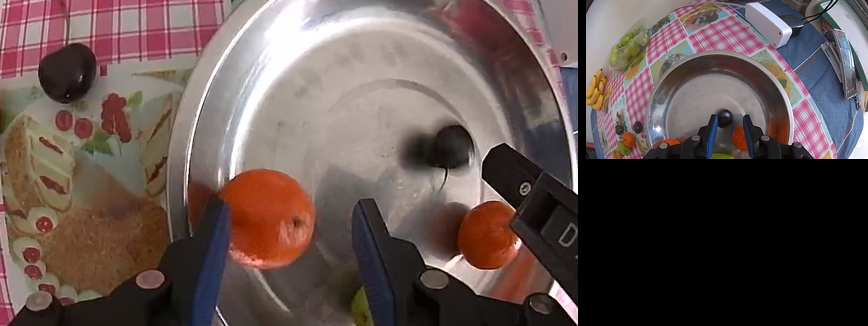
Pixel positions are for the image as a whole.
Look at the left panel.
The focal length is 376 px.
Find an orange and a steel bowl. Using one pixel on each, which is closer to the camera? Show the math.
Orange: pixel (269, 218), depth ≈ 13.4 cm
Steel bowl: pixel (518, 40), depth ≈ 19.7 cm
Depths: 13.4 < 19.7
Answer: orange
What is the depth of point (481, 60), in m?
0.212
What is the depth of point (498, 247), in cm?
16.2
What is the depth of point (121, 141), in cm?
15.7
